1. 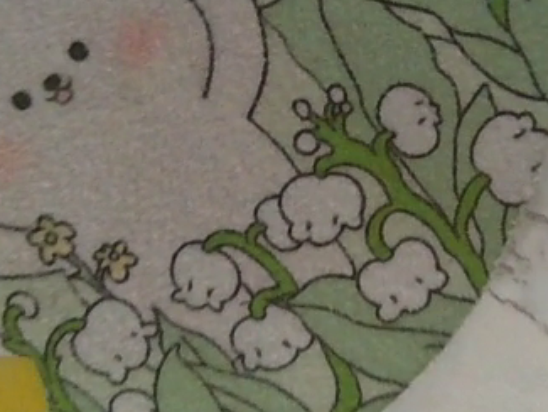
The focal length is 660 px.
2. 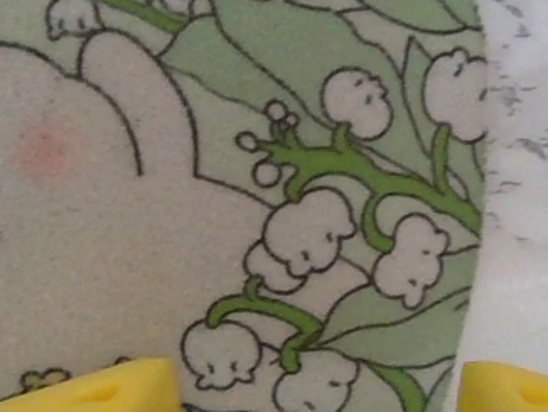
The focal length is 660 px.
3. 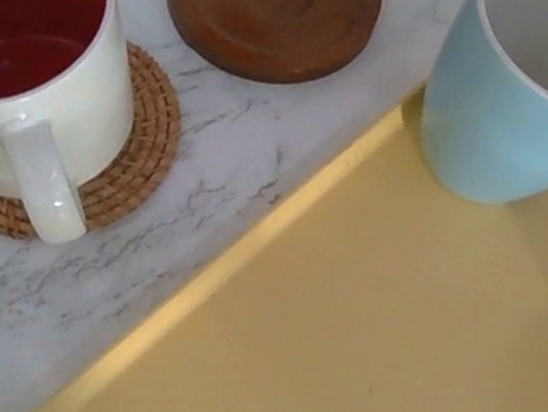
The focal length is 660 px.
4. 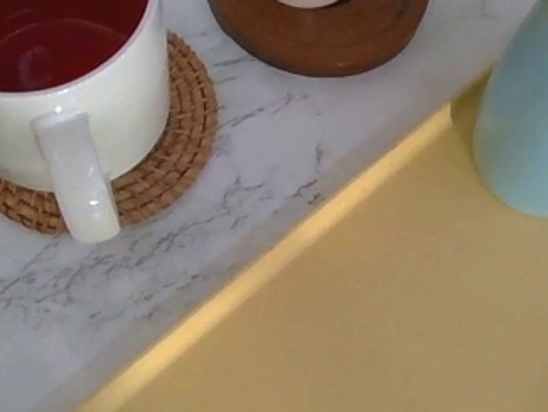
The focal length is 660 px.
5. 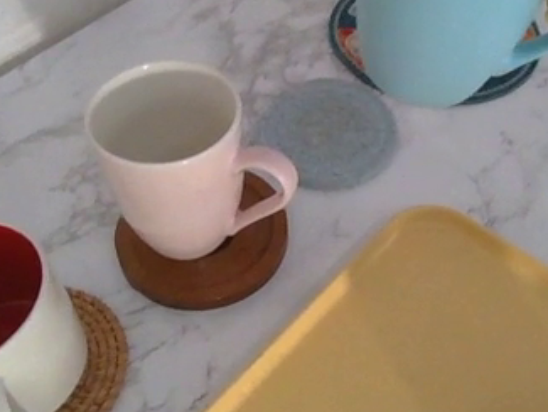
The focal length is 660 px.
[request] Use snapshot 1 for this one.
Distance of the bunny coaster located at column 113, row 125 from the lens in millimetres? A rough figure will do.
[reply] 100mm from the camera.
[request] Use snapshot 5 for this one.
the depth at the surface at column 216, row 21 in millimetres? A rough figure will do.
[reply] 579mm.
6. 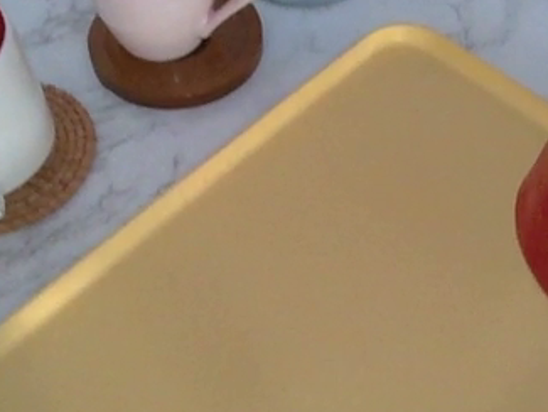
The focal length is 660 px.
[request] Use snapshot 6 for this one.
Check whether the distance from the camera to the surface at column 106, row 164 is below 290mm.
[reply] no
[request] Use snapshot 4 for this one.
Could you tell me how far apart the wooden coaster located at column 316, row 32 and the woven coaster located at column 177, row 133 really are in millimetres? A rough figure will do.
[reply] Somewhere around 81mm.
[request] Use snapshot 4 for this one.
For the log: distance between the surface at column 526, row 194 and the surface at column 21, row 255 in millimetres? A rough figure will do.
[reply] Close to 205mm.
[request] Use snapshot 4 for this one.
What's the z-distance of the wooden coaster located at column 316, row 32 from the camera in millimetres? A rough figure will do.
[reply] Approximately 303mm.
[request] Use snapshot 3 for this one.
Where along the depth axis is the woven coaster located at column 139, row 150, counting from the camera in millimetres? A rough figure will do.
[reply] About 295mm from the camera.
